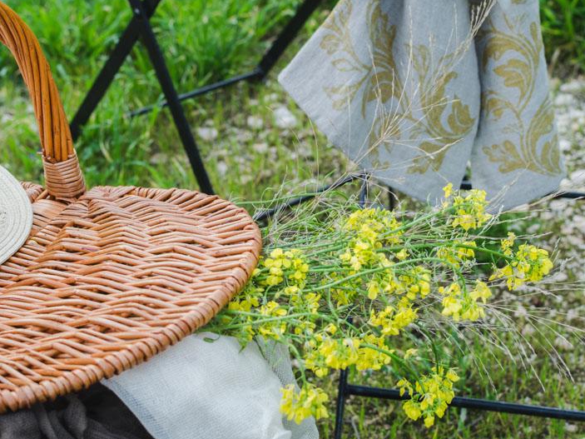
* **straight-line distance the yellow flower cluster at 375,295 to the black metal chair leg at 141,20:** 0.59 m.
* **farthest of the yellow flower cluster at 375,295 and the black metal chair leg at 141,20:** The black metal chair leg.
